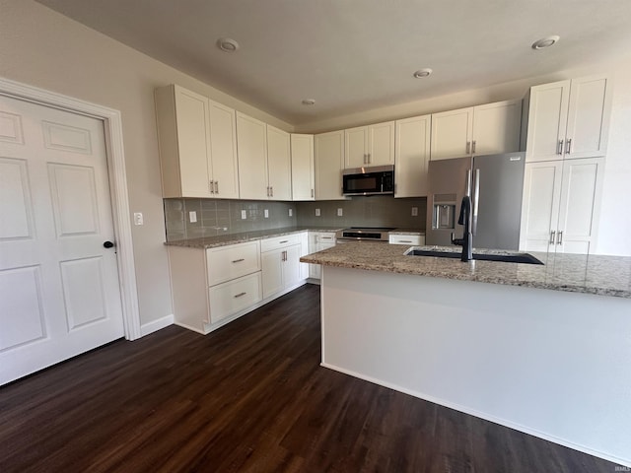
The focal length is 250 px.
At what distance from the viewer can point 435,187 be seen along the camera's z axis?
2920mm

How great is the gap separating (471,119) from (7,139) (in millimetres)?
4259

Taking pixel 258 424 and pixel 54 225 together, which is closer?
pixel 258 424

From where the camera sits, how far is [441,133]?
3.16 m

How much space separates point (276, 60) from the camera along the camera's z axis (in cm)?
246

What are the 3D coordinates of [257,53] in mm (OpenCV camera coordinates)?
(-539, -1708, 2328)

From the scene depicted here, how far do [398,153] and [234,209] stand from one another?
2.41m

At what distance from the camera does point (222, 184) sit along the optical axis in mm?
2834

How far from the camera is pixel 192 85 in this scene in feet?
9.20

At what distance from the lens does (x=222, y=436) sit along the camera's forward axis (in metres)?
1.38

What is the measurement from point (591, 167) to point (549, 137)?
45cm

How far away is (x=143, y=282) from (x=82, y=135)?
53.7 inches

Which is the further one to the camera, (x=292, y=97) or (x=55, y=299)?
(x=292, y=97)

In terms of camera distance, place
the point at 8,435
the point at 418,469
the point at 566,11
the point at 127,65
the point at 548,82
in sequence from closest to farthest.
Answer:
the point at 418,469
the point at 8,435
the point at 566,11
the point at 127,65
the point at 548,82

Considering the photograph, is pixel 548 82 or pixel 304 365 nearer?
pixel 304 365

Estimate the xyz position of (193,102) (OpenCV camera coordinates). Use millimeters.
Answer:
(-1216, -1334, 2488)

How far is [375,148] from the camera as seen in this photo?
3621 millimetres

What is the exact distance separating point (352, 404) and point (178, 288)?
6.71 feet

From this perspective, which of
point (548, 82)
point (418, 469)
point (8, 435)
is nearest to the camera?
point (418, 469)

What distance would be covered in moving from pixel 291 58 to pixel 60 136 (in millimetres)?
2057

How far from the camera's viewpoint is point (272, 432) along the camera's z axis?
4.57ft

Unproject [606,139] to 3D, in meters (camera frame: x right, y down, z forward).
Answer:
(2.72, -0.91, 2.33)

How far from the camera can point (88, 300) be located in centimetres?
217
